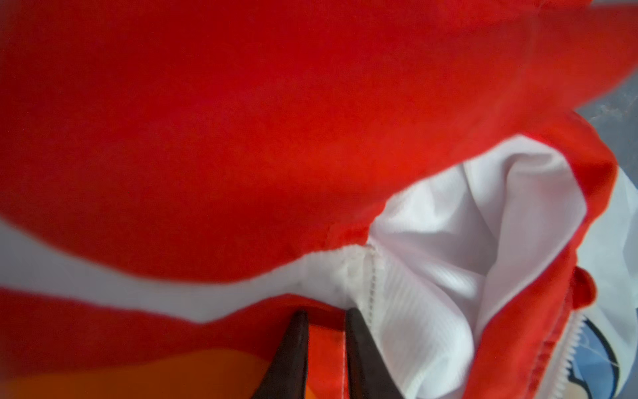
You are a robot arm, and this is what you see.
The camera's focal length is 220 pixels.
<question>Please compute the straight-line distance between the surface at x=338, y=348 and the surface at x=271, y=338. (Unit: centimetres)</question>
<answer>2.8 centimetres.</answer>
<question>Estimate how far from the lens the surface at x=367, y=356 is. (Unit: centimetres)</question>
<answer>6.6 centimetres.</answer>
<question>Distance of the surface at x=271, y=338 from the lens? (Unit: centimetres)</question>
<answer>9.0 centimetres.</answer>
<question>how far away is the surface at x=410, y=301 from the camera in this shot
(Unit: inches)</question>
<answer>3.9 inches.</answer>
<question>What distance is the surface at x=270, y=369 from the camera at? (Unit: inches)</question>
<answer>2.5 inches.</answer>
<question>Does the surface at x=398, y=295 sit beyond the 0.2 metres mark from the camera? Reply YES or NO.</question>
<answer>NO.</answer>
